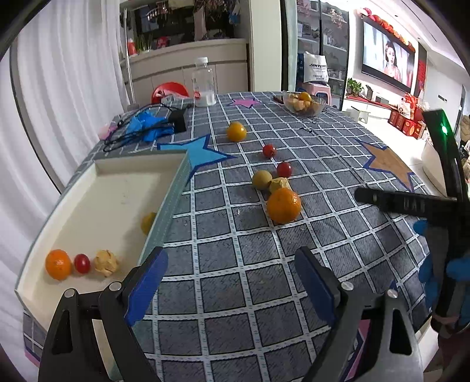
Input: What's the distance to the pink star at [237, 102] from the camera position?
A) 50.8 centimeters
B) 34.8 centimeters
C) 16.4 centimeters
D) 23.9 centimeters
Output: A)
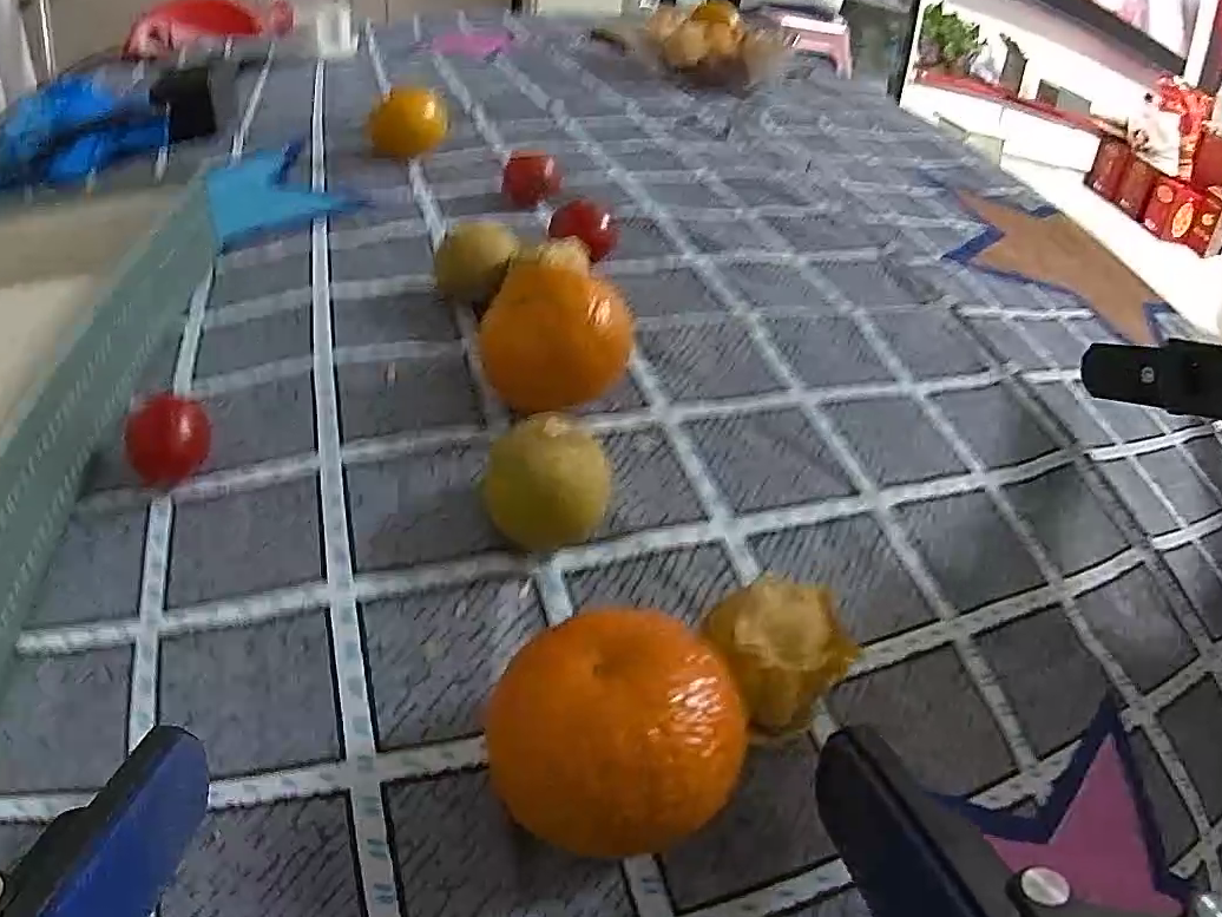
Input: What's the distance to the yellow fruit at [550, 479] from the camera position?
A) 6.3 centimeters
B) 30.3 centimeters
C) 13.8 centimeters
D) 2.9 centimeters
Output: C)
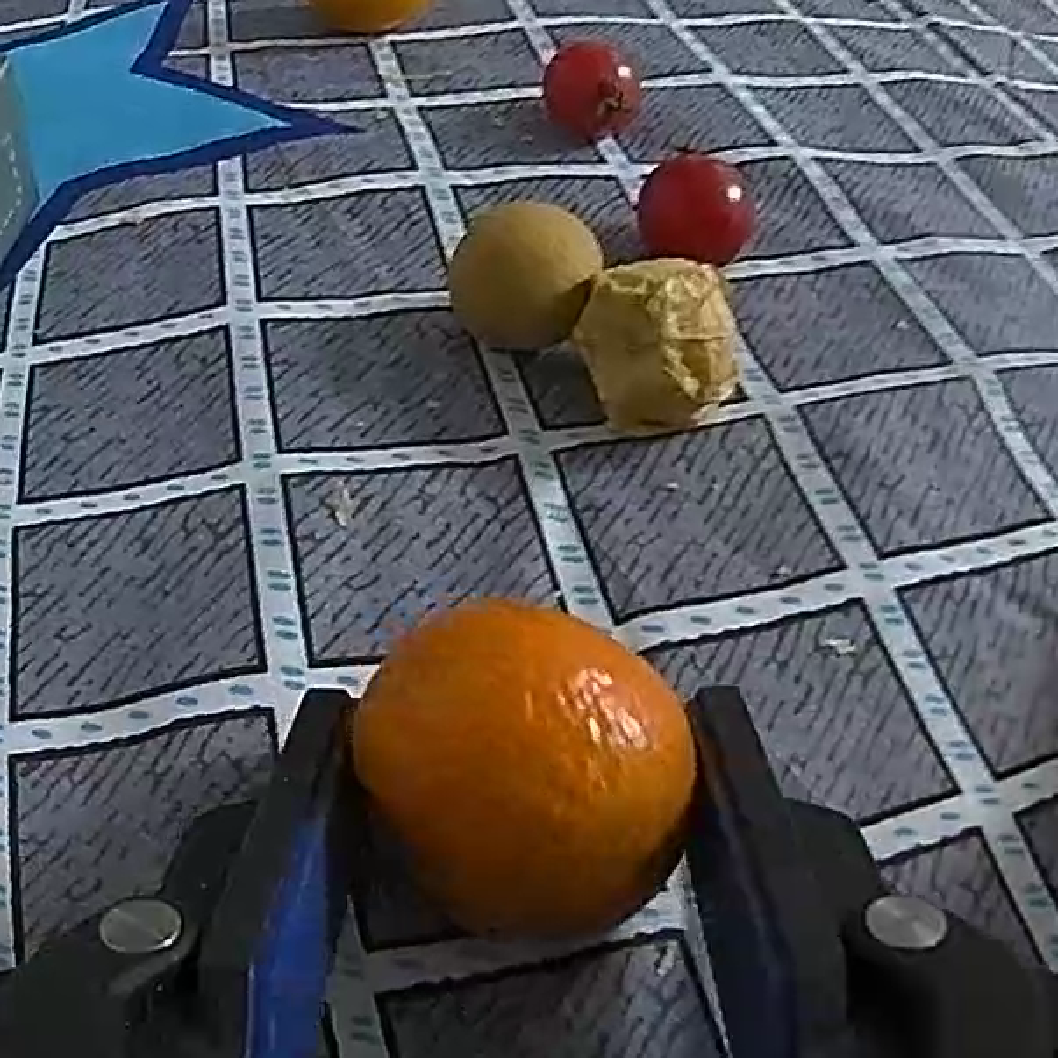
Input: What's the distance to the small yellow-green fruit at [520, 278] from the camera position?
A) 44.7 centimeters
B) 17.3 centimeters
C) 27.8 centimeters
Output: B)
